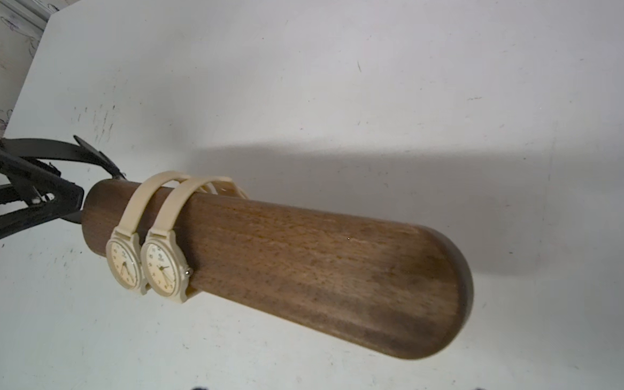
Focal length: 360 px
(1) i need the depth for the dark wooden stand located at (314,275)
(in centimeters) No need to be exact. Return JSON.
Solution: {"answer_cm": 16}
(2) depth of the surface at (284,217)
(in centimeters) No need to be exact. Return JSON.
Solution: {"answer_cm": 17}
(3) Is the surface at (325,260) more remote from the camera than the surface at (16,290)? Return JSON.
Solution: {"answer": false}
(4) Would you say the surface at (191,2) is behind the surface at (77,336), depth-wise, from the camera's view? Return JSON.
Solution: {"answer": true}
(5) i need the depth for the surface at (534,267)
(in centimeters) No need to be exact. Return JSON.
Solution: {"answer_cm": 19}
